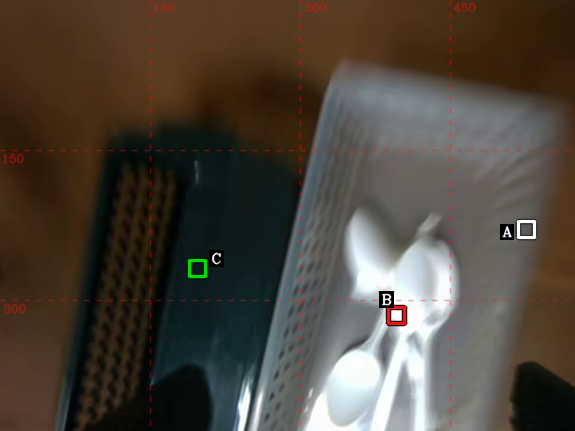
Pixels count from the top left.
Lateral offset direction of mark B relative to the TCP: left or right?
right
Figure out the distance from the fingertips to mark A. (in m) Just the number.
0.262
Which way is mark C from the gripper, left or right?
left
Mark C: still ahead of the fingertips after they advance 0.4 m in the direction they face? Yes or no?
No
